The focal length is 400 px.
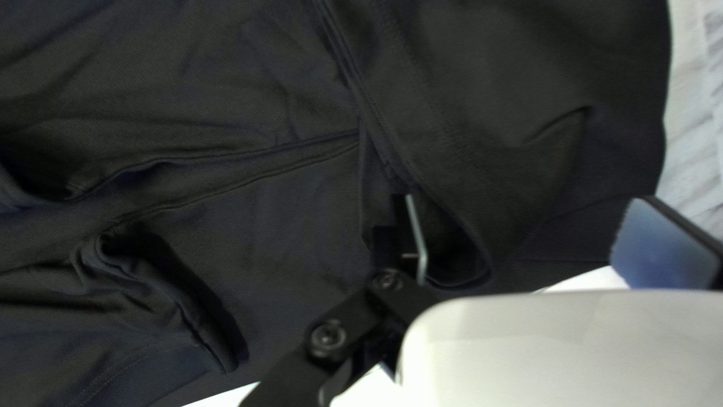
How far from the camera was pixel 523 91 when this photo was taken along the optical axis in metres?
0.185

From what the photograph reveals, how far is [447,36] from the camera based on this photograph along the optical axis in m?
0.186

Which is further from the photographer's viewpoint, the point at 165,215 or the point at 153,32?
the point at 165,215

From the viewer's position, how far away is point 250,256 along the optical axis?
220 mm

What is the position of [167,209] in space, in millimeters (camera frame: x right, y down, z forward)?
(-92, 2, 200)

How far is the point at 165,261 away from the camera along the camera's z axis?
0.211 meters

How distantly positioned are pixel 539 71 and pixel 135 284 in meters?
0.223

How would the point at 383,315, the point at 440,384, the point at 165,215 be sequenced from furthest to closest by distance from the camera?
the point at 165,215 → the point at 383,315 → the point at 440,384

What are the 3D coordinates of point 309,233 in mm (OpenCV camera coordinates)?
(-22, 15, 220)

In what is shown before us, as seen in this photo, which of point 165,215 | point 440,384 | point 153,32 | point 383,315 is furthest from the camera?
point 165,215

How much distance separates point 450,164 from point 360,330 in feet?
0.348

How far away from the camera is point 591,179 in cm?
21.6

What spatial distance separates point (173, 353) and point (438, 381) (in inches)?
8.18

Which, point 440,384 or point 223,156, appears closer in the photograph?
point 440,384

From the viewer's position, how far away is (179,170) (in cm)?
19.9

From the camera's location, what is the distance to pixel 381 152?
0.651ft

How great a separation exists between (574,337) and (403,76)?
0.137 meters

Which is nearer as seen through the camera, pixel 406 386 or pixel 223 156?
pixel 406 386

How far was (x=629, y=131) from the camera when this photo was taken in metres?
0.200

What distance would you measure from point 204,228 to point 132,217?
0.034m

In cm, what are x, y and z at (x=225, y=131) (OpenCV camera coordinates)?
(-6.1, -3.7, 19.5)

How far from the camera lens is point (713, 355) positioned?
67 millimetres

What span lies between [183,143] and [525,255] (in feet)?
0.663
